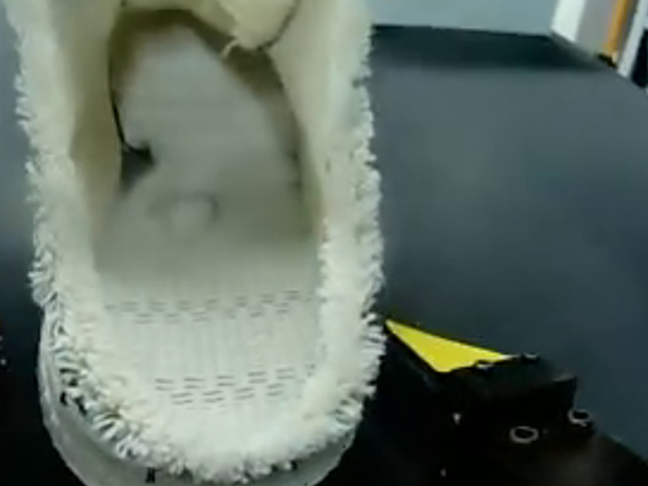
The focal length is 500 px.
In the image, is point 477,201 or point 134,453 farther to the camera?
point 477,201

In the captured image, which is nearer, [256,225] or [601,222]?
[256,225]

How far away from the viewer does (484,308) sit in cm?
16.5

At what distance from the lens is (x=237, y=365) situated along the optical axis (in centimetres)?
11.9

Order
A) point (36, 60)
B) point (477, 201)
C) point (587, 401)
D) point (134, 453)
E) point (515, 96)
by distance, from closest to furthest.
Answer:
point (134, 453), point (36, 60), point (587, 401), point (477, 201), point (515, 96)

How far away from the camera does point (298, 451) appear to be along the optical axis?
0.073m

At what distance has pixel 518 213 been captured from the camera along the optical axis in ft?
0.691

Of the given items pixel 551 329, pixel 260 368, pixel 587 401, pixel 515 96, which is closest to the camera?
pixel 260 368

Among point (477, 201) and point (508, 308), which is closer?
point (508, 308)

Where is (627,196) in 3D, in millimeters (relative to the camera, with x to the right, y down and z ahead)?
(171, -16, 243)

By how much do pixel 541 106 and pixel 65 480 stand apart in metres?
0.327

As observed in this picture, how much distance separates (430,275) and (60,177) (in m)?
0.123

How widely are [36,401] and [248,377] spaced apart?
0.175 ft

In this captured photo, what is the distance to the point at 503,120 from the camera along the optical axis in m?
0.279

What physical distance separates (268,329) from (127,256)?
0.046 meters

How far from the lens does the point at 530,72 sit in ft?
1.160

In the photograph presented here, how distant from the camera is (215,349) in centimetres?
12.1

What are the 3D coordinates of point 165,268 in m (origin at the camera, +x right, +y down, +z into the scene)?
(-0.044, 0.008, 0.137)

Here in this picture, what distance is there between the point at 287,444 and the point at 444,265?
11.8cm

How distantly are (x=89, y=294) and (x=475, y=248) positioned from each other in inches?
5.72

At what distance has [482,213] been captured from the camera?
206 mm

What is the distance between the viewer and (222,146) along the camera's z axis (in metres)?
0.179

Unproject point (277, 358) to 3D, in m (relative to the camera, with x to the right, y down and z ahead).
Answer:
(-0.011, 0.029, 0.123)
